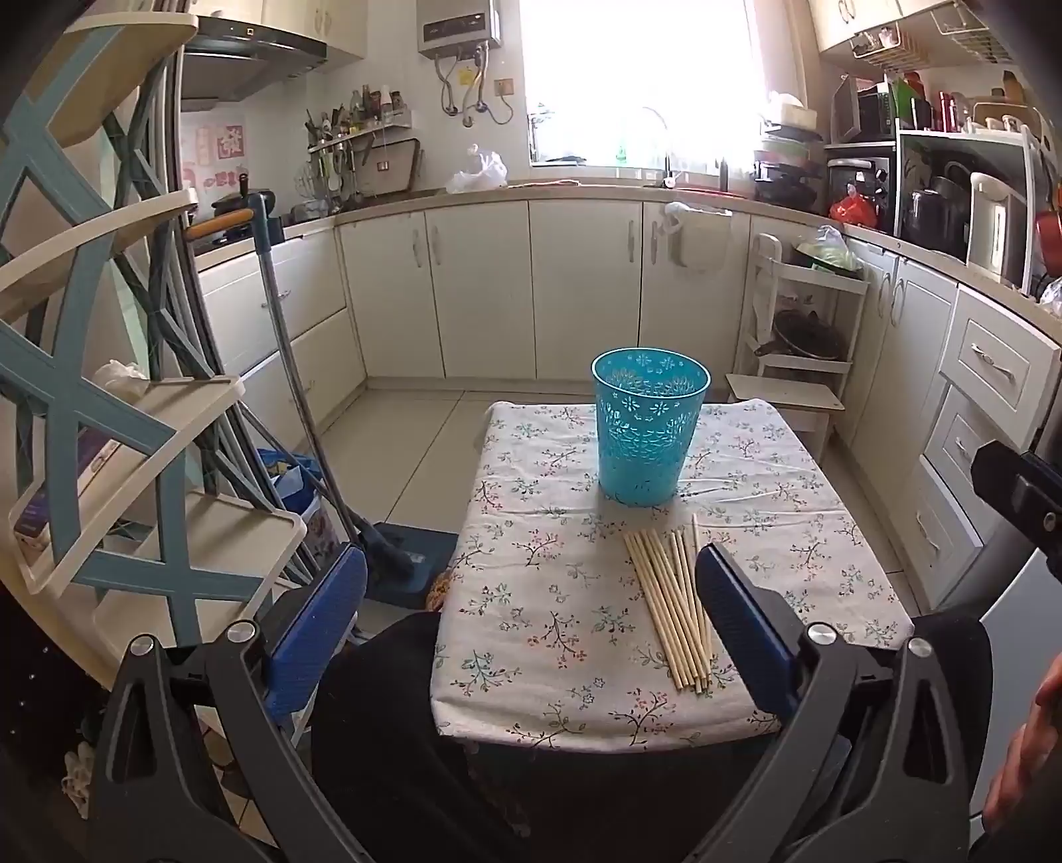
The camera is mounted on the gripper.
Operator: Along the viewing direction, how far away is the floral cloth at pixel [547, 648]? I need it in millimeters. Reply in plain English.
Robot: The floral cloth at pixel [547, 648] appears at a camera distance of 331 millimeters.
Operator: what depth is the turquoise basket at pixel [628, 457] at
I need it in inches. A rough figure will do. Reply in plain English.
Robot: The turquoise basket at pixel [628, 457] appears at a camera distance of 18 inches.
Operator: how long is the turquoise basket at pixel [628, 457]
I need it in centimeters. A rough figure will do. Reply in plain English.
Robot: The longest visible dimension of the turquoise basket at pixel [628, 457] is 20 centimeters.
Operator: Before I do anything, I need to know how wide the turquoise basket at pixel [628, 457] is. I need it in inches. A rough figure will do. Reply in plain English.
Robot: To fit around the turquoise basket at pixel [628, 457], the fingers should spread 4 inches.
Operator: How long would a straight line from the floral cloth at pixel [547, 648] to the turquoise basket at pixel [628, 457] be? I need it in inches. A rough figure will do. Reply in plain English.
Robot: The estimated distance from the turquoise basket at pixel [628, 457] to the floral cloth at pixel [547, 648] is 9 inches.
